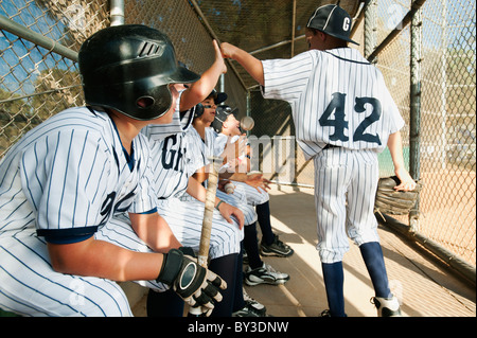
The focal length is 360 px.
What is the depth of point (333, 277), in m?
1.195
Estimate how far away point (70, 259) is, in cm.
67.5
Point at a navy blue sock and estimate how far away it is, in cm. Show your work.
Pixel: (239, 284)
Edges: (236, 310), (242, 241)
Size in pixels = sqrt((242 - 236)^2 + (310 - 241)^2) = 69 px
True size: about 24.2 cm
Depth = focal length * true size / size in pixels = 360 * 24.2 / 69 = 126.3 cm
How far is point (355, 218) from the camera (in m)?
1.251
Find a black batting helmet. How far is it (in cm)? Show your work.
Pixel: (130, 70)
Edges: (78, 54), (195, 81)
Size in pixels = sqrt((195 - 78)^2 + (81 - 54)^2) = 120 px
True size: about 26.8 cm
Depth = focal length * true size / size in pixels = 360 * 26.8 / 120 = 80.4 cm
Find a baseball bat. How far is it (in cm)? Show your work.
Pixel: (208, 220)
Edges: (195, 316), (216, 157)
Size in pixels = sqrt((216 - 195)^2 + (316 - 157)^2) = 160 px
True size: about 41.8 cm
Depth = focal length * true size / size in pixels = 360 * 41.8 / 160 = 94.0 cm
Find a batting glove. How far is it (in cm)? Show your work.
Pixel: (191, 281)
Edges: (164, 259), (218, 301)
Size in pixels = sqrt((218 - 164)^2 + (301 - 259)^2) = 68 px
True size: about 15.2 cm
Depth = focal length * true size / size in pixels = 360 * 15.2 / 68 = 80.5 cm
